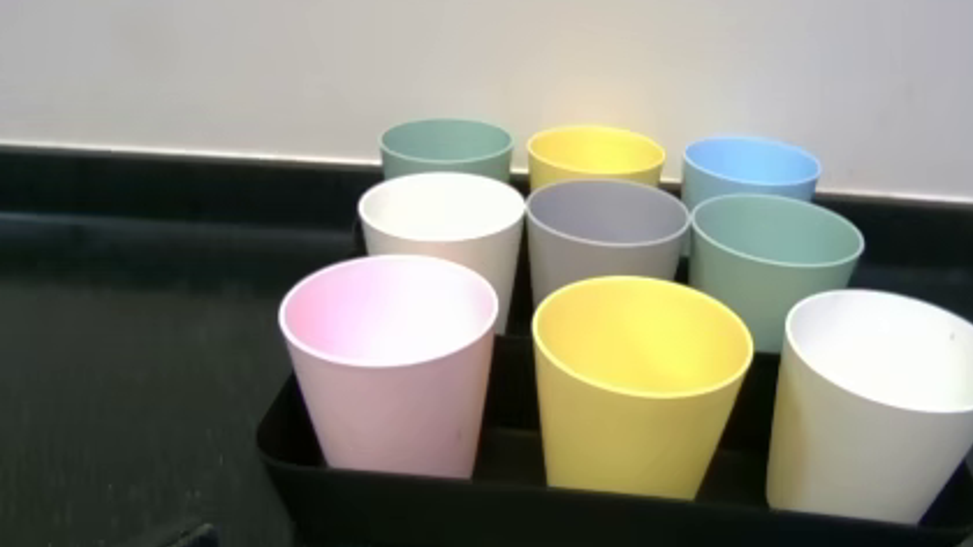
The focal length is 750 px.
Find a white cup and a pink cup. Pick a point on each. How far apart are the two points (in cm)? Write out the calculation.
White cup: at (897, 378), depth: about 28.9 cm
Pink cup: at (388, 314), depth: about 30.1 cm
Gap across the image: about 20.1 cm
Depth gap = 30.1 - 28.9 = 1.2 cm
Straight-line distance = sqrt(gap across the image^2 + depth gap^2) = sqrt(20.1^2 + 1.2^2) = 20.1 cm
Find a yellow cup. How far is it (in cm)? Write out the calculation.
Pixel: (640, 341)
Edge pixels: (628, 493), (648, 278)
Size in pixels = sqrt((648 - 628)^2 + (493 - 278)^2) = 216 px
Real size: about 8.5 cm
Distance = focal length * real size / size in pixels = 750 * 8.5 / 216 = 29.5 cm
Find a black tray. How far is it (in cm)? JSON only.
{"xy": [496, 515], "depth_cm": 27.1}
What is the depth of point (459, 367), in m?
0.256
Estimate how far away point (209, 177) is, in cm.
49.7
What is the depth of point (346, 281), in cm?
29.2
